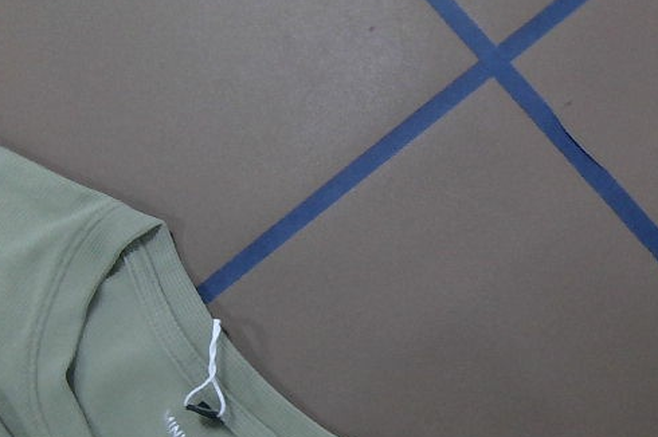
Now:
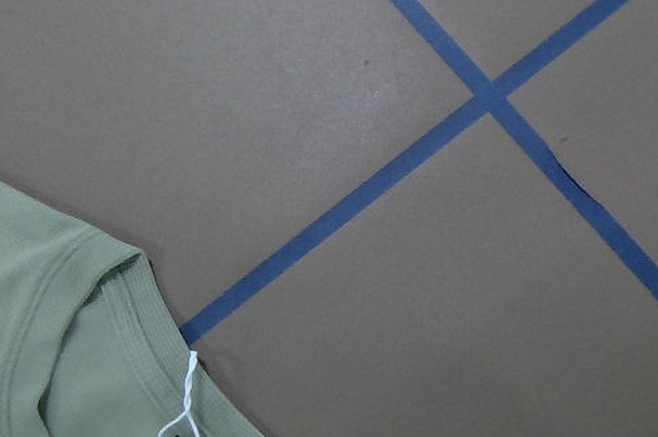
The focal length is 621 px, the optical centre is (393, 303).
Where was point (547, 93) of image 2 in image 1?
[552, 56]
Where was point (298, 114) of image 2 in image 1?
[306, 83]
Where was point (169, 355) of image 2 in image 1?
[193, 324]
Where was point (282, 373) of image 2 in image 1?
[299, 339]
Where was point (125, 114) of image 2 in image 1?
[133, 87]
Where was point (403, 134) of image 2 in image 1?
[410, 101]
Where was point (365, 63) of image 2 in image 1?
[371, 30]
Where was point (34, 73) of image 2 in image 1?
[39, 47]
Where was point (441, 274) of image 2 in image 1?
[451, 239]
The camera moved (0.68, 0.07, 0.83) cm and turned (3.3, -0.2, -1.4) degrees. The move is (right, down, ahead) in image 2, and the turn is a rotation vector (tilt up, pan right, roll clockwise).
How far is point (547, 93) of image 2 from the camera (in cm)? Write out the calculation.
Match in image 1: (552, 56)
Lens distortion: small
With the camera's turn undone = (552, 56) rotated by (-3.3, 0.2, 1.4) degrees = (556, 100)
Disparity in x = 556 - 547 = 9 px, too small to triangulate
Estimated depth ≈ 28.6 cm
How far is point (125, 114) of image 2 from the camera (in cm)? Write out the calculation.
Match in image 1: (133, 87)
Lens distortion: small
With the camera's turn undone = (133, 87) rotated by (-3.3, 0.2, 1.4) degrees = (145, 121)
Disparity in x = 145 - 125 = 20 px
Pixels from centre = 145 - 393 = -248 px
Depth = (focal length × move right - pixels from centre × move ahead) / disparity = (621 × 0.68 - (-248) × 0.83) / 20 = (422.28 - (-205.84)) / 20 = 628.12 / 20 = 31.4 cm
